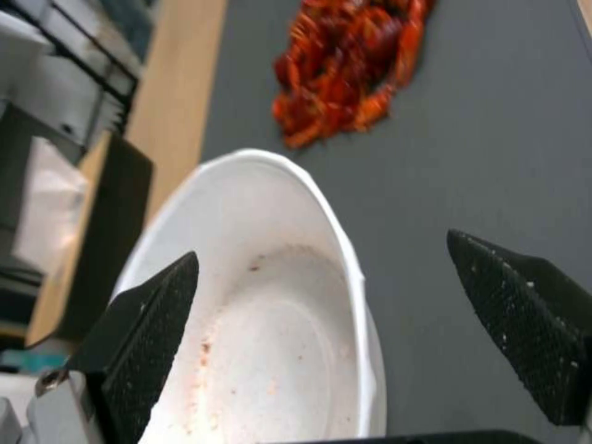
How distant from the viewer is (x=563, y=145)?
0.625 ft

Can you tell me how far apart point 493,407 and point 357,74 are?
224 mm

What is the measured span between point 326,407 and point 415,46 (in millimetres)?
237

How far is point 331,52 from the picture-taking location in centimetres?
32.4

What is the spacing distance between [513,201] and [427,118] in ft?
0.257

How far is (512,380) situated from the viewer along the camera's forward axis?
0.584 ft

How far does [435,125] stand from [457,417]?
15.7cm

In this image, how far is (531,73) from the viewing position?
0.211m

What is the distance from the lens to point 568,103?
19.5 cm

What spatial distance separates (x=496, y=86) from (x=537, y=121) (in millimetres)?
34

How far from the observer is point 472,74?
23.2 centimetres

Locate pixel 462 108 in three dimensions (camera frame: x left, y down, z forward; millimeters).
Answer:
(-129, -66, 230)

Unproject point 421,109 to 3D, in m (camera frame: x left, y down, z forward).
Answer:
(-0.104, -0.071, 0.247)

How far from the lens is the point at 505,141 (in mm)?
208

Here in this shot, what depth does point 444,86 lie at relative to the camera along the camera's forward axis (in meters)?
0.242

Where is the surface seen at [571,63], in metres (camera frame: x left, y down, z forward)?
(-0.185, -0.080, 0.200)

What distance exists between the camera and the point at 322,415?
23.0 centimetres

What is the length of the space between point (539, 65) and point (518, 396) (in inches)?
6.63
